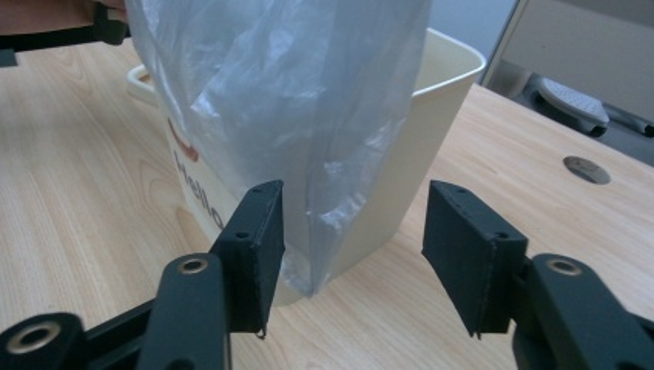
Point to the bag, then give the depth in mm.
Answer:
[309,116], 114 mm

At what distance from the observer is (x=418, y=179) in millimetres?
234

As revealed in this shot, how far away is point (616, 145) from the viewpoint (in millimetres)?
1590

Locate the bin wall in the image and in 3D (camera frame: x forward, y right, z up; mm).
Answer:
(415, 145), at (196, 52, 23)

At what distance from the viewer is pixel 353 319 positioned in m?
0.22

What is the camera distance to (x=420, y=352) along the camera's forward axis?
0.21 m

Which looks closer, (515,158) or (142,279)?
(142,279)

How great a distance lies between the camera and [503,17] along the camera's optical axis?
1.32 metres

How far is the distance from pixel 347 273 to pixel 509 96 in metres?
1.93

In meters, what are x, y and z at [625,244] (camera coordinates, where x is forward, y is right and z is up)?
(0.298, 0.268, -0.054)

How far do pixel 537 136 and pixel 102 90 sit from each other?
1.717 ft

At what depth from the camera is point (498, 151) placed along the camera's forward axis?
385 mm

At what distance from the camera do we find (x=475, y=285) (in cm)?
7.6

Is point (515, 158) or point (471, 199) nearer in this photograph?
point (471, 199)

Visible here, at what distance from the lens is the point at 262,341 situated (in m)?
0.20

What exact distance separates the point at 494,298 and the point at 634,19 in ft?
4.83

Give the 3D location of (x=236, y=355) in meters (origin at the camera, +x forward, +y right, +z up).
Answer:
(0.192, -0.051, -0.098)

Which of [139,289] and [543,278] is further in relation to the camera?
[139,289]

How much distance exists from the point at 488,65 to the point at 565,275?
1627 millimetres
